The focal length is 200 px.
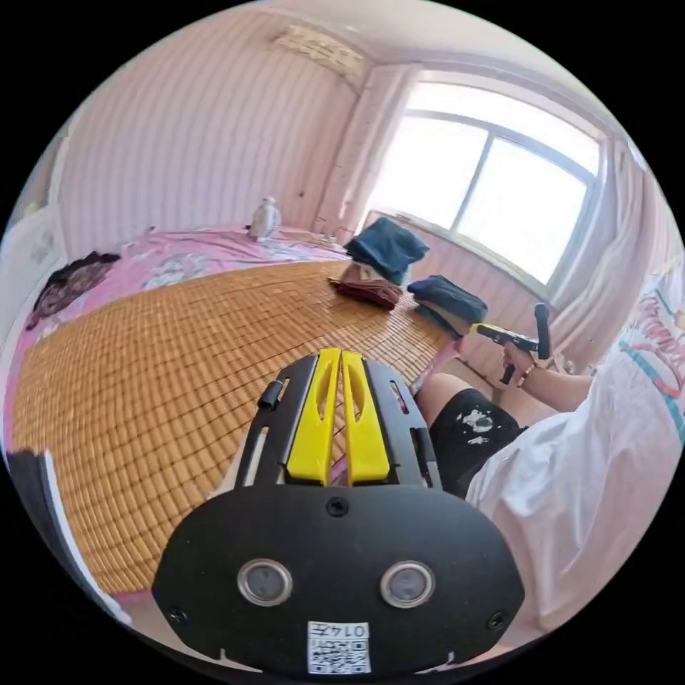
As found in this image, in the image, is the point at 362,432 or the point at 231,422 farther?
the point at 231,422

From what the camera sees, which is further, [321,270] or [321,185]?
[321,185]

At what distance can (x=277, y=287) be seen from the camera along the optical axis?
31.25 inches

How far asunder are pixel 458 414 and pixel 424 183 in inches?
86.60

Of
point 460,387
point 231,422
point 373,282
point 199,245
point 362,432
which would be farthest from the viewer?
point 199,245

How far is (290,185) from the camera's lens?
1.686m

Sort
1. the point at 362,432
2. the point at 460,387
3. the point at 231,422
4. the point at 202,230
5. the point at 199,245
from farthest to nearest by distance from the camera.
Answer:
the point at 202,230 → the point at 199,245 → the point at 460,387 → the point at 231,422 → the point at 362,432

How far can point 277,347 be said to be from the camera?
53.6 centimetres

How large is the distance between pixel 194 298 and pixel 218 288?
0.373ft

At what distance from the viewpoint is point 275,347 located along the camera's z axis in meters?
0.534

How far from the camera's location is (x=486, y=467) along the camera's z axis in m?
0.263

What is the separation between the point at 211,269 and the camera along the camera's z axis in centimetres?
79.5

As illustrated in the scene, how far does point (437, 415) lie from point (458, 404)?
64 mm

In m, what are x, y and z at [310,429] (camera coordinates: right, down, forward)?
(-0.013, 0.031, 0.074)

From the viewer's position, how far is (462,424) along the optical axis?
0.409 meters

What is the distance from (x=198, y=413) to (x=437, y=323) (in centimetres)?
96.8

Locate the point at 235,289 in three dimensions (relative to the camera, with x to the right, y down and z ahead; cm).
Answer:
(-43.1, -23.9, 70.5)

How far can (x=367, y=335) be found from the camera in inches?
27.29

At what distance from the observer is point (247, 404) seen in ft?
1.255

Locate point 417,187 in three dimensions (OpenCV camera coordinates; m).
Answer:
(0.746, -1.663, 1.580)

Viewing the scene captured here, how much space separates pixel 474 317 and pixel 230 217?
2215 millimetres

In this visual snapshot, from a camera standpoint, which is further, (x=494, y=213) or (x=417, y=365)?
(x=494, y=213)

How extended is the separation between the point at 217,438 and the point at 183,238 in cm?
158.7
